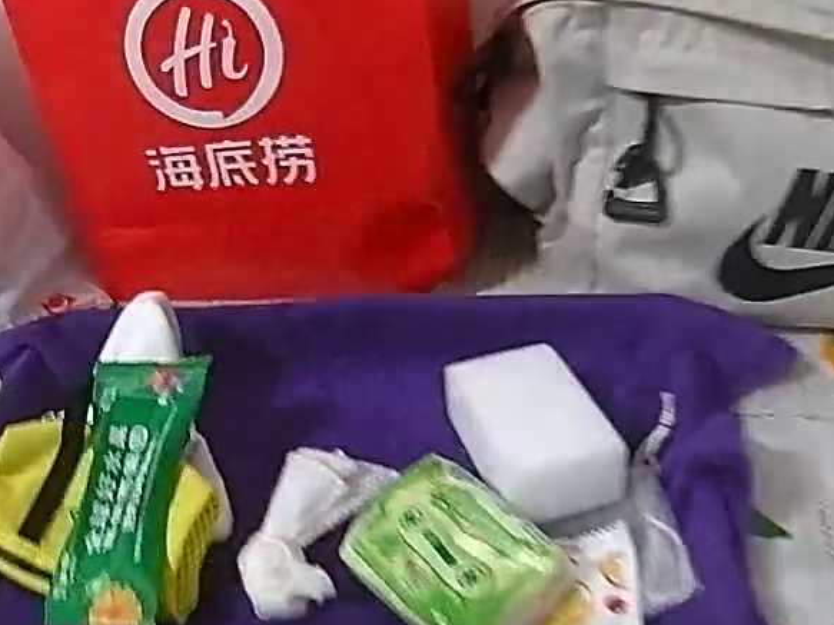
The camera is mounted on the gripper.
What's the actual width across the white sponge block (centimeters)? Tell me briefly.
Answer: About 5.5 cm.
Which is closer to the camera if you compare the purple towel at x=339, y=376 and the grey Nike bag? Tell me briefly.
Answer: Should be the grey Nike bag.
